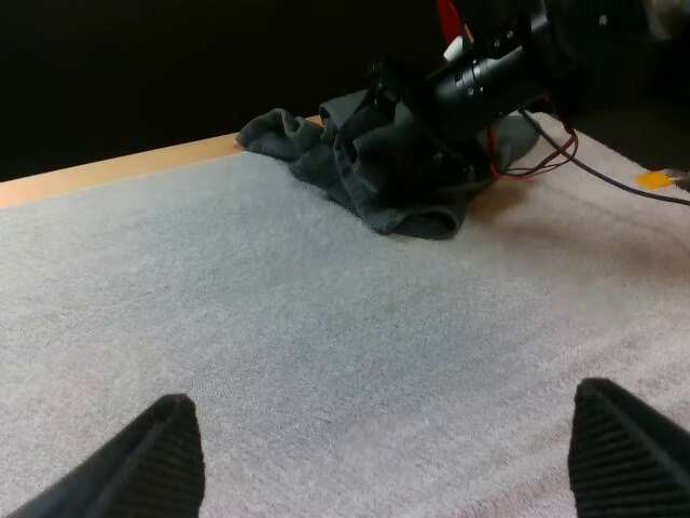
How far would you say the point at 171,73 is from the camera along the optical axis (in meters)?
0.81

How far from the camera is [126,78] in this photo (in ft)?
2.58

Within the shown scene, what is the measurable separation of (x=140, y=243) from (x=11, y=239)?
0.12 metres

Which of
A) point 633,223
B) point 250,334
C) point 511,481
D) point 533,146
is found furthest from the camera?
point 533,146

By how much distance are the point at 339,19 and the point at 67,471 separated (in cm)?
65.7

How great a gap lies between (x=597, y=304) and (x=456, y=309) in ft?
0.41

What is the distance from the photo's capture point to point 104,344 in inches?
20.69

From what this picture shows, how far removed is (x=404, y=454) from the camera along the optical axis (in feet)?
1.47

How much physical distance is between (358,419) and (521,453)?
0.12 meters

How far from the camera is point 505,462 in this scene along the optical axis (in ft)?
1.46

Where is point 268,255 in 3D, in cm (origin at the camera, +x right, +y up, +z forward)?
(-8.6, 1.4, 62.6)

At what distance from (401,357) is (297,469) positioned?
13.0 cm

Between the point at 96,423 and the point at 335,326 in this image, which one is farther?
the point at 335,326

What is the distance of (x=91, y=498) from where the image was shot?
0.07 metres

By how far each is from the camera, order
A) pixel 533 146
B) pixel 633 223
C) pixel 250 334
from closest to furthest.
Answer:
pixel 250 334
pixel 633 223
pixel 533 146

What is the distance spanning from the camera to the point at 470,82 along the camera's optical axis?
0.56 meters

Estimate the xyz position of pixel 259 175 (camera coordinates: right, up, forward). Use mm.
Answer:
(-114, 108, 746)

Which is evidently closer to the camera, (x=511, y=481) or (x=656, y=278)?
(x=511, y=481)

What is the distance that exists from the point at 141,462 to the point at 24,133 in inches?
31.73

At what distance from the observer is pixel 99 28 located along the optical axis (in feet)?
2.45

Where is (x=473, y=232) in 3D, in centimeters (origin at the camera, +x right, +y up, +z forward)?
(11.6, 3.8, 66.8)

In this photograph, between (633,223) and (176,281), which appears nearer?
(176,281)

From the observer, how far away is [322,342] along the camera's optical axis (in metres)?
0.53
